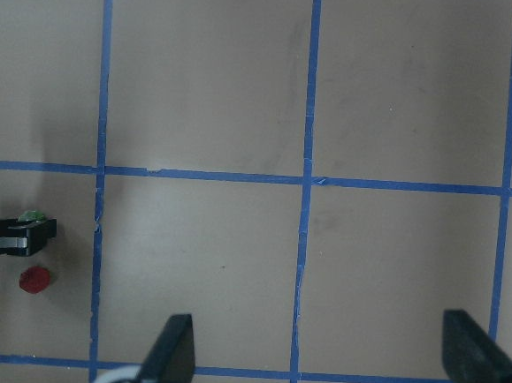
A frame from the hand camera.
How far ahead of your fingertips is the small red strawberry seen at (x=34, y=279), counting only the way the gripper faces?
Approx. 29.8 cm.

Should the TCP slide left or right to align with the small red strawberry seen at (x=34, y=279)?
Left for the small red strawberry seen at (x=34, y=279).

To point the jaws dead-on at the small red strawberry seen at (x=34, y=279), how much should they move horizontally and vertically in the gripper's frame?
It's 30.3 cm left and 9.5 cm down.

